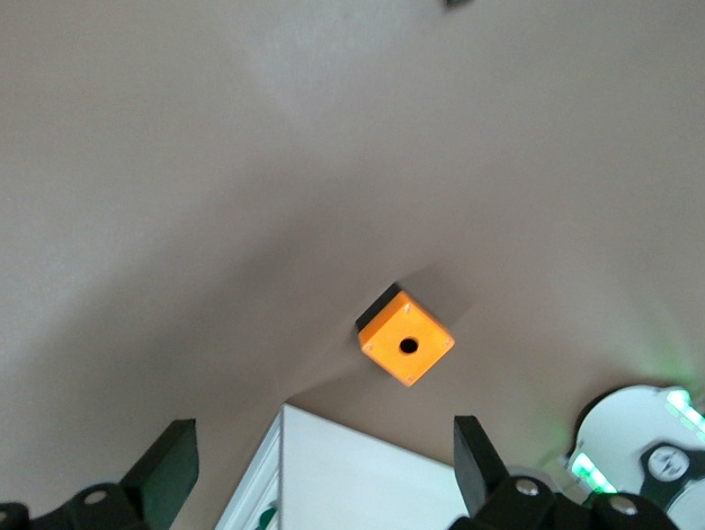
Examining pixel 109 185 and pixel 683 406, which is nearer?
pixel 109 185

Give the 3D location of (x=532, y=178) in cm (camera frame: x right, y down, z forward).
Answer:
(20.3, -9.7, 49.1)

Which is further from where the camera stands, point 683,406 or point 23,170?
point 683,406

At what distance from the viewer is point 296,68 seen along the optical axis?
0.429m

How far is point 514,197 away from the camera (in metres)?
0.496

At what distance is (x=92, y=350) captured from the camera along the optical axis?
498 millimetres

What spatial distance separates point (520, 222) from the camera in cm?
50.7

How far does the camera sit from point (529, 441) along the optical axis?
61.7 cm

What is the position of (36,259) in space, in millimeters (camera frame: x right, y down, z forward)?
(-335, -5, 459)

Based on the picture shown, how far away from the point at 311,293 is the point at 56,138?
300mm

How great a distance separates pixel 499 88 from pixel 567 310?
0.288 m

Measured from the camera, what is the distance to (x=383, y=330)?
0.462 m

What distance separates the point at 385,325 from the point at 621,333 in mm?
343

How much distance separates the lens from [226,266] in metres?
0.485

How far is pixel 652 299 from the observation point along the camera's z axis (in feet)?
1.844

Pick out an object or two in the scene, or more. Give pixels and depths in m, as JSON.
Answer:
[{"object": "cabinet", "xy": [363, 491], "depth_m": 0.464}]

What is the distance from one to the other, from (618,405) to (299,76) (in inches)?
22.86
